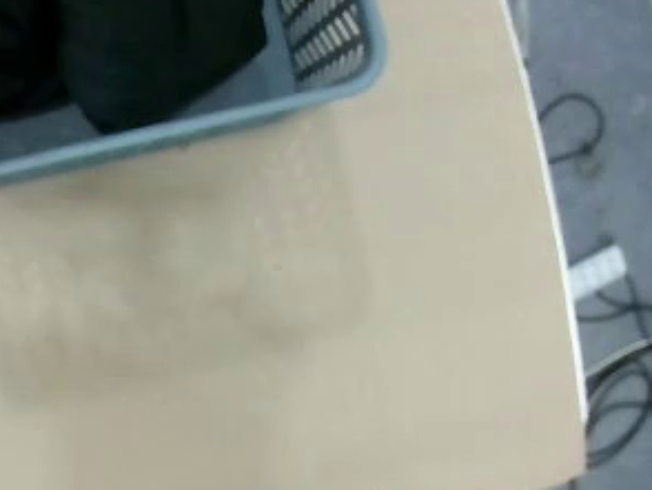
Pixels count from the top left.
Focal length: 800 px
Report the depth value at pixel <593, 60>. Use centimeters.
I'd estimate 153 centimeters.
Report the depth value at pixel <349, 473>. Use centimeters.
I'd estimate 48 centimeters.
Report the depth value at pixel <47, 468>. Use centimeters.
I'd estimate 44 centimeters.
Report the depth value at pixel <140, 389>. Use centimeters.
I'd estimate 45 centimeters.
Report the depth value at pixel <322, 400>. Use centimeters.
I'd estimate 48 centimeters.
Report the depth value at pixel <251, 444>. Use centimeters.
I'd estimate 47 centimeters.
